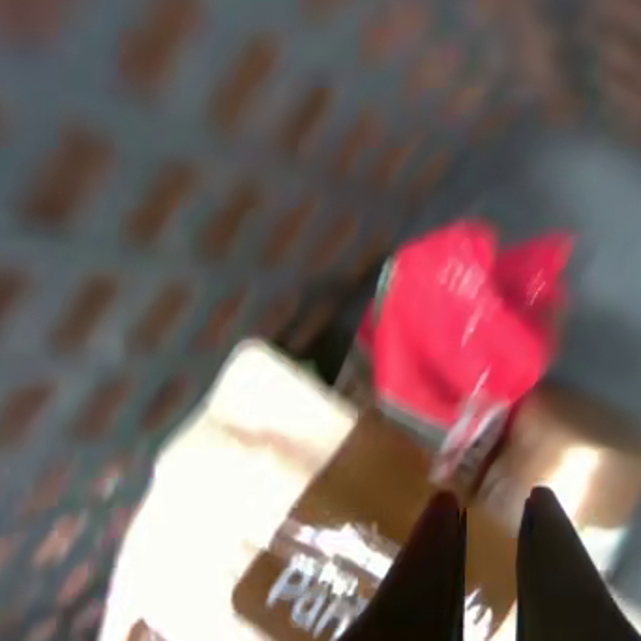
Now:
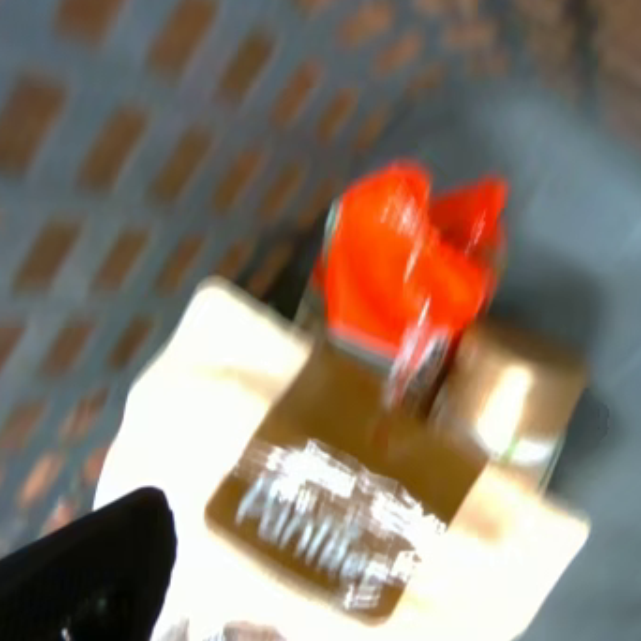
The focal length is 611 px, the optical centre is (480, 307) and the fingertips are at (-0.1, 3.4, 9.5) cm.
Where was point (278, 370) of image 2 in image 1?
[318, 440]
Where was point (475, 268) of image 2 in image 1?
[536, 334]
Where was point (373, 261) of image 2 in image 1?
[429, 326]
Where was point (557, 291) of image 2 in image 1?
[622, 357]
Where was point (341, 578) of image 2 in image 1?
out of view
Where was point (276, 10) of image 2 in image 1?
[339, 57]
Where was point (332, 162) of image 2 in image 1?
[387, 213]
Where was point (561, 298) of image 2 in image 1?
[626, 365]
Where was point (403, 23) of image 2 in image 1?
[470, 69]
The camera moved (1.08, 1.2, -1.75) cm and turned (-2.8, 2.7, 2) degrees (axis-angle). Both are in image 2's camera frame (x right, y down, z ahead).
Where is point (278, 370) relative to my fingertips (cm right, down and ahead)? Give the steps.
Same point in image 1: (318, 440)
Lens distortion: small
Without the rotation = (318, 440) rotated by (2.8, -2.7, -2) degrees = (293, 417)
Shift in y = 417 - 370 = 47 px
Pixels from centre = 417 - 307 = 110 px
Depth = (focal length · move down - pixels from centre · move ahead) / shift = (611 · 1.2 - 110 · (-1.75)) / 47 = (733.2 - (-192.5)) / 47 = 925.7 / 47 = 19.7 cm
Right of the camera = (x - centre x) · depth / focal length = (278 - 480) · 19.7 / 611 = -6.5 cm
Down from the camera = (y - centre y) · depth / focal length = (370 - 307) · 19.7 / 611 = 2.0 cm
From the fingertips = (right, down, depth) - fingertips = (-6.5, 2.0, 19.7) - (-0.1, 3.4, 9.5) = (-6.4, -1.4, 10.2) cm
Would the fingertips close on that exact spot? no
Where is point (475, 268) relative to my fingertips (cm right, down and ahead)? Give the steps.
Same point in image 1: (536, 334)
Lens distortion: small
Without the rotation = (536, 334) rotated by (2.8, -2.7, -2) degrees = (507, 303)
Shift in y = 303 - 268 = 35 px
Pixels from centre = 303 - 307 = -4 px
Depth = (focal length · move down - pixels from centre · move ahead) / shift = (611 · 1.2 - (-4) · (-1.75)) / 35 = (733.2 - 7) / 35 = 726.2 / 35 = 20.7 cm
Right of the camera = (x - centre x) · depth / focal length = (475 - 480) · 20.7 / 611 = -0.2 cm
Down from the camera = (y - centre y) · depth / focal length = (268 - 307) · 20.7 / 611 = -1.3 cm
From the fingertips = (right, down, depth) - fingertips = (-0.2, -1.3, 20.7) - (-0.1, 3.4, 9.5) = (-0.1, -4.7, 11.2) cm
Would the fingertips close on that exact spot? no
